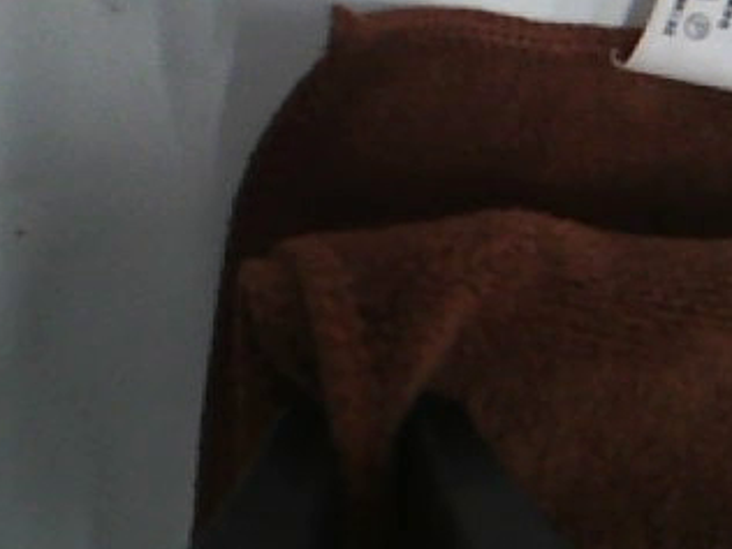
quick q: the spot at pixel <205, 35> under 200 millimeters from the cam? Yes
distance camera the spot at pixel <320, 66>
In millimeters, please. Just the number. 154
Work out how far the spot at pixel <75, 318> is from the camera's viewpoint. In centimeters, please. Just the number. 14.9
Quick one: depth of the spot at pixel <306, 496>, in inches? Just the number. 3.8
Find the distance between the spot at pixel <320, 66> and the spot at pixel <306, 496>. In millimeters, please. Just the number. 74
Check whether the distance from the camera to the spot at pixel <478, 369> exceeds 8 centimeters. Yes
